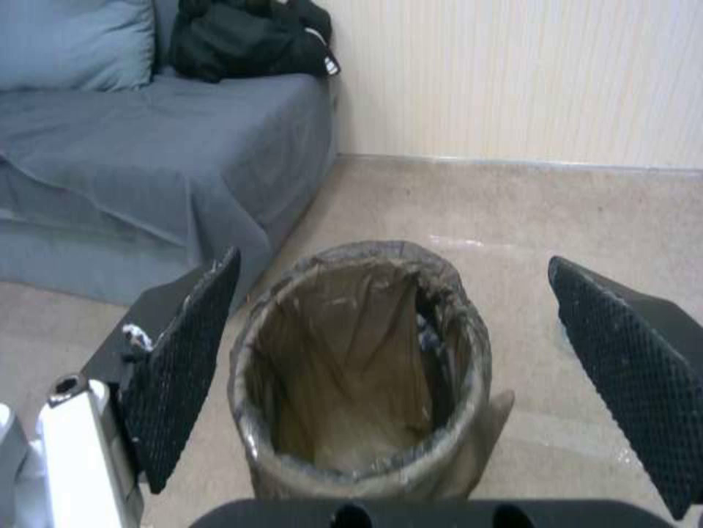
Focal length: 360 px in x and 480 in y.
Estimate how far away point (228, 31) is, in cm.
100.4
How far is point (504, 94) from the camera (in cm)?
110.8
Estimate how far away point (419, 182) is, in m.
1.150
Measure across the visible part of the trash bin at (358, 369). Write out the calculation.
Physical size: about 24.5 cm
Opposite edges: (231, 369), (491, 369)
Apparent size = 491 - 231 = 260 px
